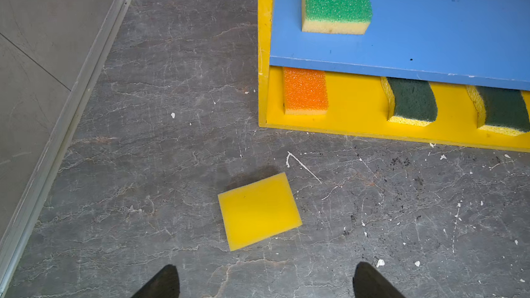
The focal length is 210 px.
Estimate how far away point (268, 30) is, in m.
0.189
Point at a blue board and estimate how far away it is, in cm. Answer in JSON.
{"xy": [464, 32], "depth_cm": 23.8}
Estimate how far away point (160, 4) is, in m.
0.438
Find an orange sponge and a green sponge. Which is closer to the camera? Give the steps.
Orange sponge: pixel (306, 96), depth ≈ 33.6 cm
Green sponge: pixel (335, 2), depth ≈ 21.7 cm
Compare the depths: 21.7 < 33.6
Answer: green sponge
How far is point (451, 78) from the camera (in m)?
0.221
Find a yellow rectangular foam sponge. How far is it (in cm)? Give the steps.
Pixel: (260, 212)
Edges: (224, 223), (293, 199)
Size in pixels = √((293 - 224)² + (223 - 199)²) = 73 px
Real size ≈ 9.6 cm
Depth = focal length × real size / size in pixels = 210 × 9.6 / 73 = 27.6 cm
